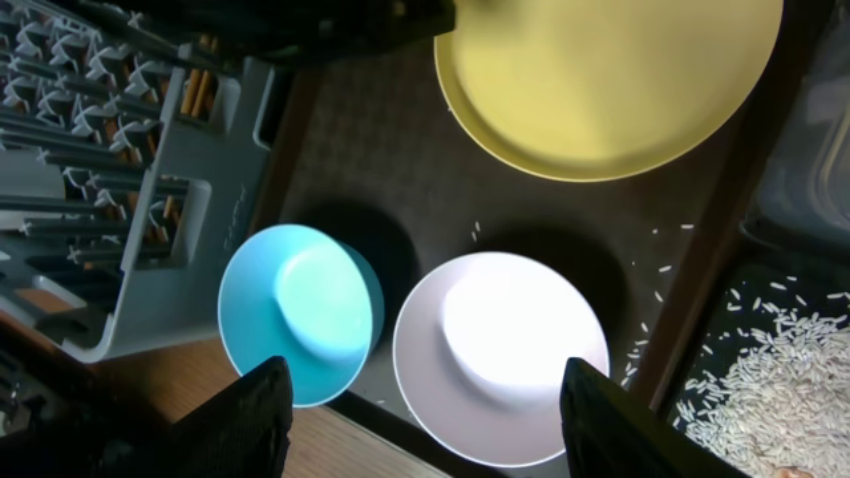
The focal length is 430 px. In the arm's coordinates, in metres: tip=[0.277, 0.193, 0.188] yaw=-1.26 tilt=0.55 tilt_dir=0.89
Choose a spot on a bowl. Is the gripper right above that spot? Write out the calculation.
Bowl: at (497, 319)
Going straight down, the gripper lands at: (516, 300)
Error right in the picture ≈ -0.012 m
Error up in the picture ≈ -0.012 m
Picture right, in the arm's axes = (cos(yaw), sin(yaw)) = (cos(-1.26), sin(-1.26)) = (0.306, -0.952)
Picture up, in the arm's axes = (-sin(yaw), cos(yaw)) = (0.952, 0.306)
Move = error right × picture right + error up × picture up = -0.012 × (0.306, -0.952) + (-0.012) × (0.952, 0.306) = (-0.015, 0.008) m
Target = tip + move = (0.277, 0.193) + (-0.015, 0.008) = (0.262, 0.201) m
Length of the move = √((-0.015)² + 0.008²) = 0.017 m
Lined up (within 0.02 m)? 0.017 < 0.02, so yes
